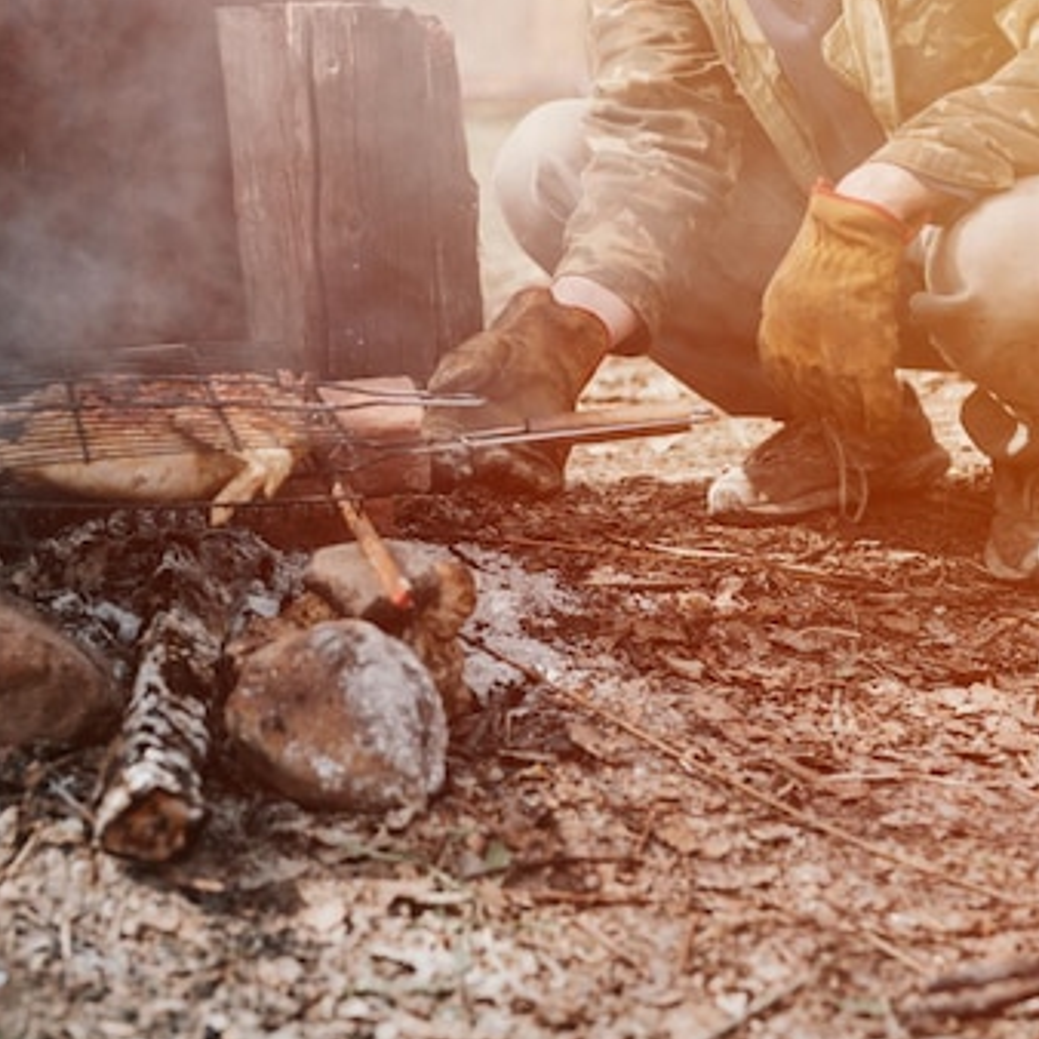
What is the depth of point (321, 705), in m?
2.151
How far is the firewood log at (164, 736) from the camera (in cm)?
201.9
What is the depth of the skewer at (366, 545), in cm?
235.2
